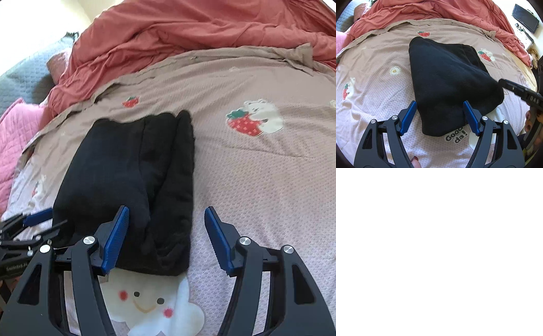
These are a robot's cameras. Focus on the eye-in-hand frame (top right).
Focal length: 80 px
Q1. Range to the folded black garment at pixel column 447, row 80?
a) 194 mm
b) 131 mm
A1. b

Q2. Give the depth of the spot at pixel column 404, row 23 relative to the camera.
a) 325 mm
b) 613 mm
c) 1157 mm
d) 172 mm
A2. a

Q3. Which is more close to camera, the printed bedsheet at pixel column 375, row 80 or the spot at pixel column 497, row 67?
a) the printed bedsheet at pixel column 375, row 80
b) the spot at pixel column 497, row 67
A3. a

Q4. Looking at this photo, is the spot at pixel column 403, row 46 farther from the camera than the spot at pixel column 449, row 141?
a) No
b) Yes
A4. b

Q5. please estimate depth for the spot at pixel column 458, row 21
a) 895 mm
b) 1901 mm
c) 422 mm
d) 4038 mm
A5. c

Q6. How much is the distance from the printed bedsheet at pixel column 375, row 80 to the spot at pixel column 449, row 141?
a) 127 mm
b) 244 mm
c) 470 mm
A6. b

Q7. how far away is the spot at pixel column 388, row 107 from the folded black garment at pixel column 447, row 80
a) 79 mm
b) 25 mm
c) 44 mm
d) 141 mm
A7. d

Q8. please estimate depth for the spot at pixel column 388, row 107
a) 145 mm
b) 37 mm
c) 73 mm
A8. a

